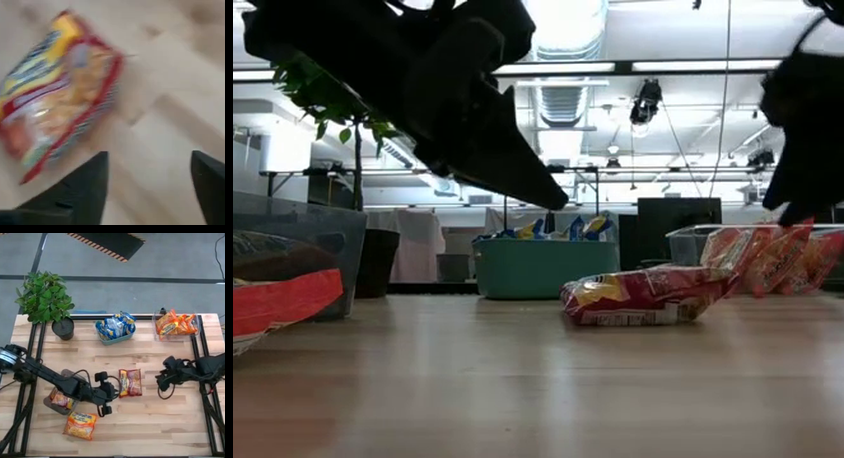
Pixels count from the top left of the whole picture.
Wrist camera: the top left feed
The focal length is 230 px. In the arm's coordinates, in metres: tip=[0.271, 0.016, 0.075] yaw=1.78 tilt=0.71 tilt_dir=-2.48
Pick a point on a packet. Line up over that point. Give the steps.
Packet: at (51, 98)
Where the gripper would land: (183, 173)
Error right in the image ≈ -0.104 m
Error up in the image ≈ 0.064 m
Image right, in the arm's axes = (cos(yaw), sin(yaw)) = (cos(1.78), sin(1.78)) = (-0.208, 0.978)
Image up, in the arm's axes = (-sin(yaw), cos(yaw)) = (-0.978, -0.208)
Move = error right × image right + error up × image up = -0.104 × (-0.208, 0.978) + 0.064 × (-0.978, -0.208) = (-0.041, -0.115) m
New position = tip + move = (0.271, 0.016) + (-0.041, -0.115) = (0.230, -0.099) m
Distance to move = √((-0.041)² + (-0.115)²) = 0.122 m
Lined up before moving (within 0.02 m)? 0.122 ≥ 0.02, so no
